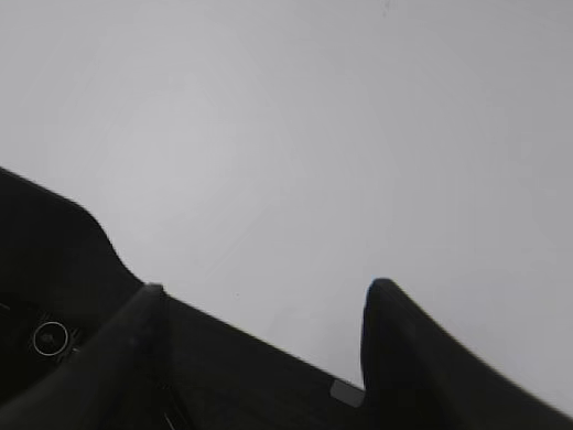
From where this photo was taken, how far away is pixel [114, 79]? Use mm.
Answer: About 325 millimetres.
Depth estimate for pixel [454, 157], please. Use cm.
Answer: About 33.0 centimetres.
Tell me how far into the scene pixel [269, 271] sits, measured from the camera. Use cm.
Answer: About 30.2 centimetres.
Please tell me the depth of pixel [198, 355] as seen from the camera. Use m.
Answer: About 0.977 metres.
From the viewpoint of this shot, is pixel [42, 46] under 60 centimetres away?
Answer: Yes.
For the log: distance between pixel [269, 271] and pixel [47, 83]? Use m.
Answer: About 0.173 metres.
